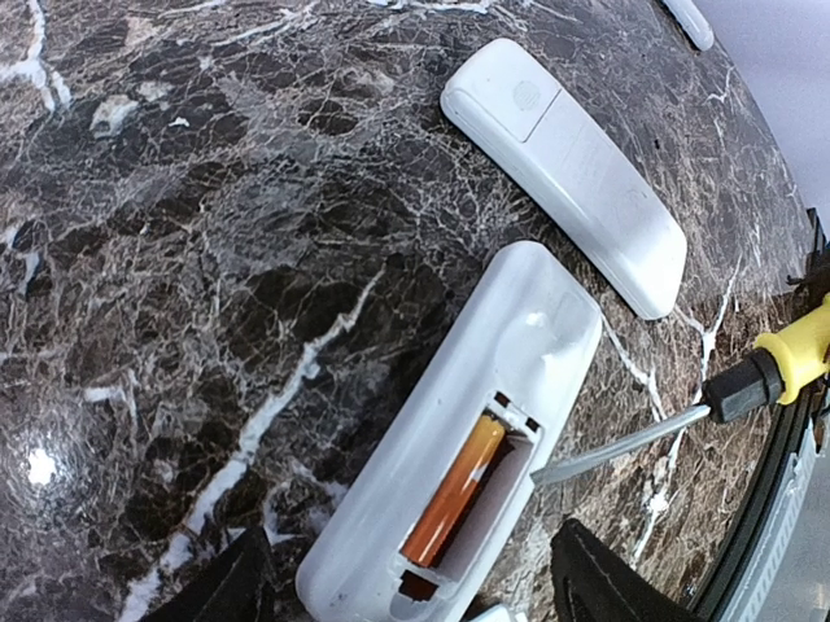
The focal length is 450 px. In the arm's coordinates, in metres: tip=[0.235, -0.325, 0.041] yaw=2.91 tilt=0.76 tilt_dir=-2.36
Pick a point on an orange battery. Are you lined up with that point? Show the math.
Orange battery: pixel (457, 491)
Spot straight below the gripper: (398, 538)
Offset right in the picture ≈ 0.017 m
Offset up in the picture ≈ 0.011 m
Picture right, in the arm's axes = (cos(yaw), sin(yaw)) = (cos(2.91), sin(2.91)) = (-0.973, 0.230)
Picture up, in the arm's axes = (-sin(yaw), cos(yaw)) = (-0.230, -0.973)
Move = offset right × picture right + offset up × picture up = 0.017 × (-0.973, 0.230) + 0.011 × (-0.230, -0.973) = (-0.019, -0.007) m
New position = tip + move = (0.235, -0.325) + (-0.019, -0.007) = (0.216, -0.332) m
Distance to move = √((-0.019)² + (-0.007)²) = 0.02025 m
Lined up (within 0.02 m)? 0.02025 ≥ 0.02, so no
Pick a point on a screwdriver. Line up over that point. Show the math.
Screwdriver: pixel (787, 359)
Spot straight below the gripper: (398, 538)
Offset right in the picture ≈ 0.069 m
Offset up in the picture ≈ 0.038 m
Picture right, in the arm's axes = (cos(yaw), sin(yaw)) = (cos(2.91), sin(2.91)) = (-0.973, 0.230)
Picture up, in the arm's axes = (-sin(yaw), cos(yaw)) = (-0.230, -0.973)
Move = offset right × picture right + offset up × picture up = 0.069 × (-0.973, 0.230) + 0.038 × (-0.230, -0.973) = (-0.076, -0.021) m
New position = tip + move = (0.235, -0.325) + (-0.076, -0.021) = (0.159, -0.346) m
Distance to move = √((-0.076)² + (-0.021)²) = 0.079 m
Lined up before the move (within 0.02 m)? 0.079 ≥ 0.02, so no
